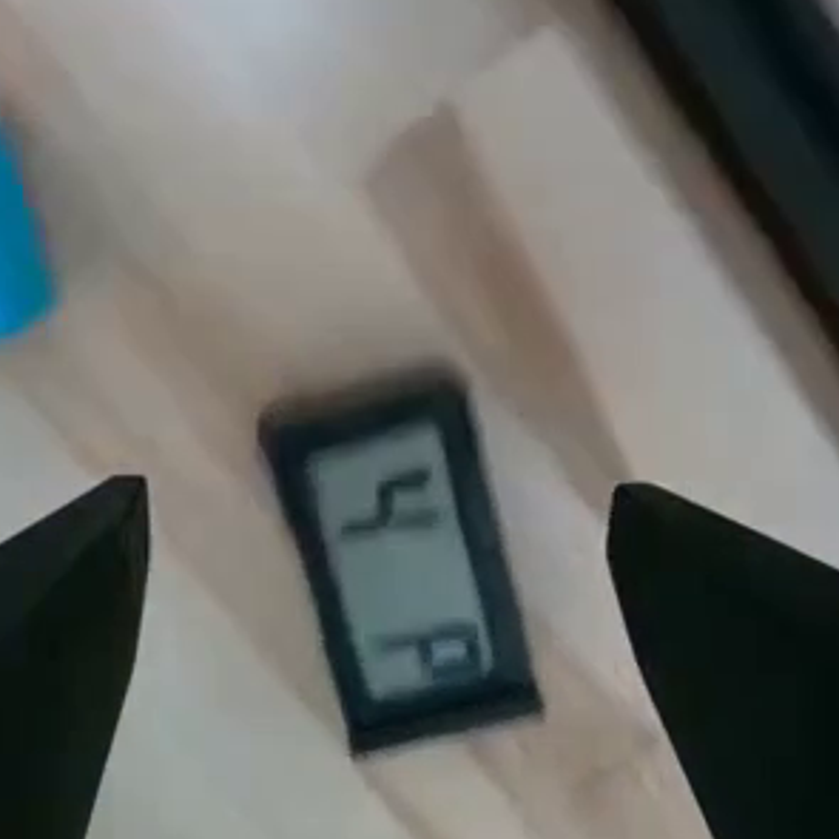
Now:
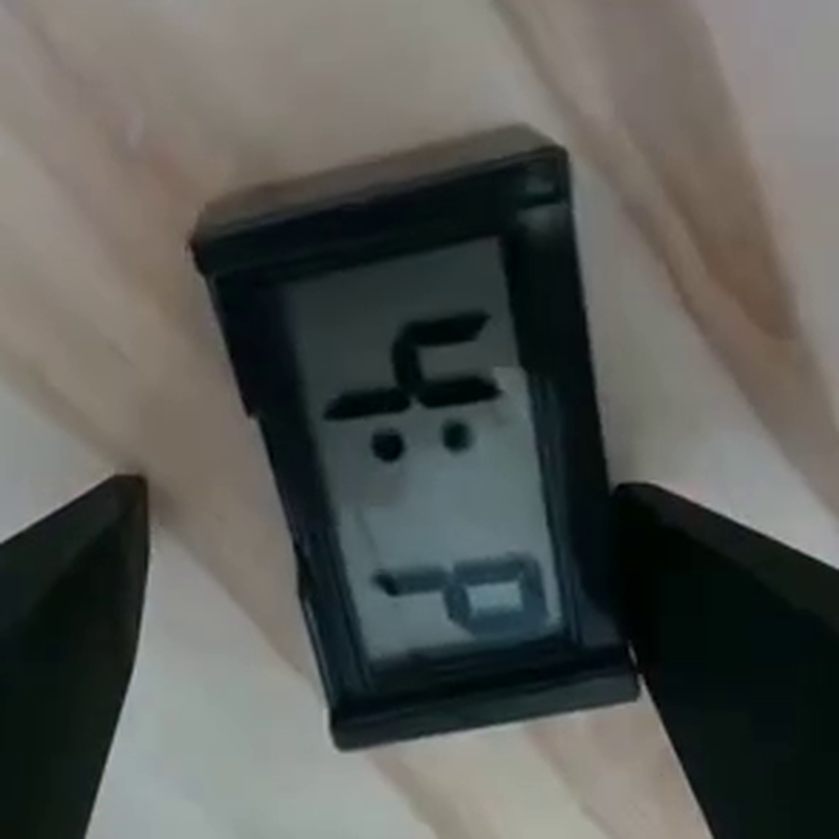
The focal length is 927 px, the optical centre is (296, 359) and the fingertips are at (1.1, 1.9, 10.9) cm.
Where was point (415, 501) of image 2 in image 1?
[395, 589]
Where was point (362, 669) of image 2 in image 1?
[366, 705]
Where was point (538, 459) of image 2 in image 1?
[468, 559]
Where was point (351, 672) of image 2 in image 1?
[360, 707]
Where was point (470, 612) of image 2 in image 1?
[433, 662]
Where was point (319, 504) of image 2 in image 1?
[335, 594]
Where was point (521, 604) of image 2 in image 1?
[466, 655]
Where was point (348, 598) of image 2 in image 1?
[356, 656]
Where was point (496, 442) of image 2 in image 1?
[441, 549]
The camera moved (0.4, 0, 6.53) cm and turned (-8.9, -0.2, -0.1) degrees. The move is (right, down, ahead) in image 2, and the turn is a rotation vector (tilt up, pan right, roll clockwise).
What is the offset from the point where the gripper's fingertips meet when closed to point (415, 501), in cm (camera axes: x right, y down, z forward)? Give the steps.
Same point in image 1: (395, 589)
Lens distortion: small
With the camera's turn undone = (395, 589) rotated by (8.9, 0.2, 0.1) degrees = (395, 441)
Shift in y = 441 - 501 = -60 px
Pixels from centre = 441 - 359 = 82 px
Depth = (focal length × move down - pixels from centre × move ahead) / shift = (927 × 0 - 82 × 6.53) / (-60) = (0 - 535.46) / (-60) = -535.46 / (-60) = 8.9 cm
Right of the camera = (x - centre x) × depth / focal length = (415 - 296) × 8.9 / 927 = 1.1 cm
Down from the camera = (y - centre y) × depth / focal length = (501 - 359) × 8.9 / 927 = 1.4 cm
From the fingertips = (right, down, depth) - fingertips = (1.1, 1.4, 8.9) - (1.1, 1.9, 10.9) = (0.0, -0.5, -2.0) cm
Between the fingers? maybe
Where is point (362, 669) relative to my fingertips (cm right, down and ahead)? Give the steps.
Same point in image 1: (366, 705)
Lens distortion: small
With the camera's turn undone = (366, 705) rotated by (8.9, 0.2, 0.1) degrees = (366, 549)
Shift in y = 549 - 669 = -120 px
Pixels from centre = 549 - 359 = 190 px
Depth = (focal length × move down - pixels from centre × move ahead) / shift = (927 × 0 - 190 × 6.53) / (-120) = (0 - 1240.7) / (-120) = -1240.7 / (-120) = 10.3 cm
Right of the camera = (x - centre x) × depth / focal length = (362 - 296) × 10.3 / 927 = 0.7 cm
Down from the camera = (y - centre y) × depth / focal length = (669 - 359) × 10.3 / 927 = 3.4 cm
From the fingertips = (right, down, depth) - fingertips = (0.7, 3.4, 10.3) - (1.1, 1.9, 10.9) = (-0.4, 1.5, -0.6) cm
Between the fingers? maybe
